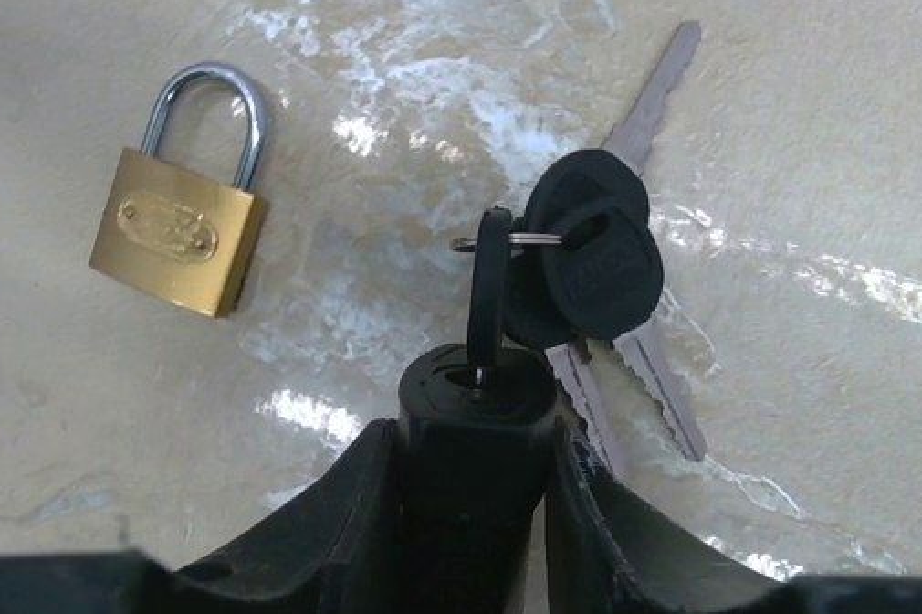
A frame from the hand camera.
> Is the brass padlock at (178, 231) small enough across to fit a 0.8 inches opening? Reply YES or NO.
NO
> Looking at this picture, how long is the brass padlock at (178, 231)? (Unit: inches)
Looks like 2 inches.
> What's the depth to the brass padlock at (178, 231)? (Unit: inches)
I'd estimate 7 inches.
